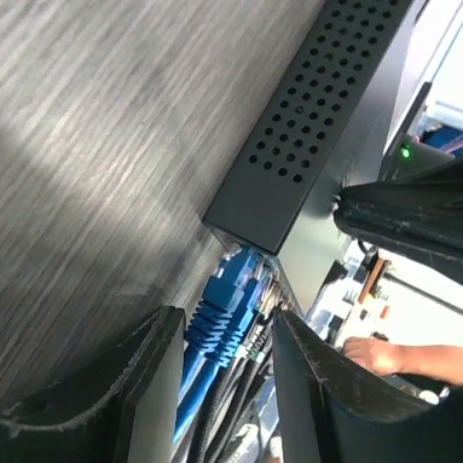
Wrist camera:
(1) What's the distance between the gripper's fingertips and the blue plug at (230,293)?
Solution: About 0.7 centimeters straight-line.
